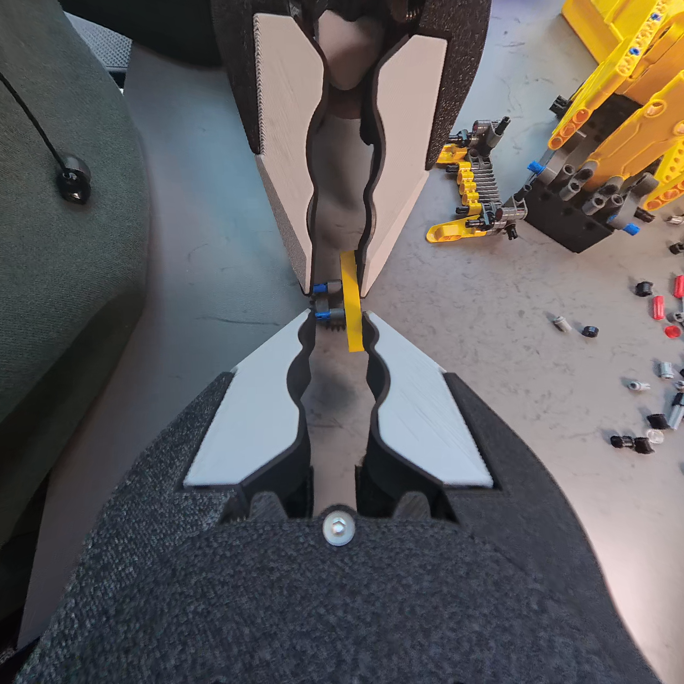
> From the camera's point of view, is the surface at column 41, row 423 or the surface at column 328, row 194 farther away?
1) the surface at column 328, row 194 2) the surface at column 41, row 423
1)
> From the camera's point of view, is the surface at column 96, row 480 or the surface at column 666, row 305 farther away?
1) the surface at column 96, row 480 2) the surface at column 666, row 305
2)
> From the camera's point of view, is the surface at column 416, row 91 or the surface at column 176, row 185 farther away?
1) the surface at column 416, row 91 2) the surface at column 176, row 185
2)
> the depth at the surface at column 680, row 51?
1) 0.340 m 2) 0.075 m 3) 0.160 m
3)
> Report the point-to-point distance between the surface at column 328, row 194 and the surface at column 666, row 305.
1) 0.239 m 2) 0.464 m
1)
